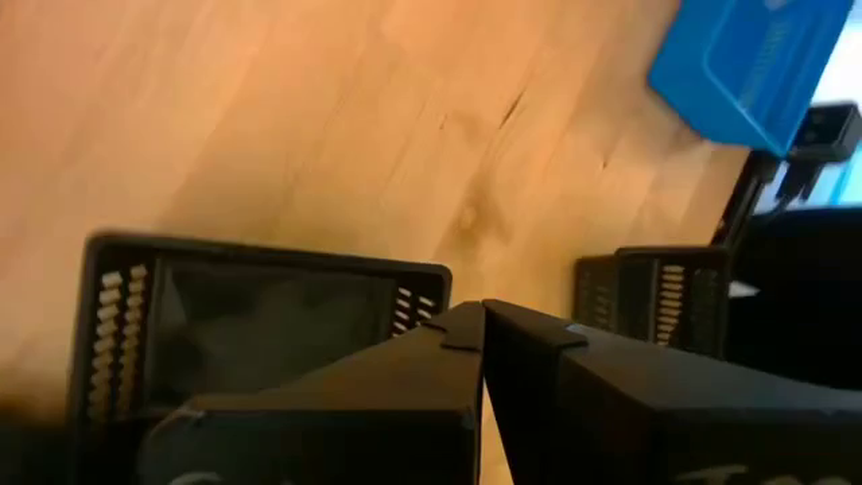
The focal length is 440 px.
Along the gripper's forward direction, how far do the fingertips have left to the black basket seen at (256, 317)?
That'd be 4.4 in.
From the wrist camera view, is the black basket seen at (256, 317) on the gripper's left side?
yes
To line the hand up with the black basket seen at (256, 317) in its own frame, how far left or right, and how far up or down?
The gripper should go 4.2 in to the left and 2.4 in down.
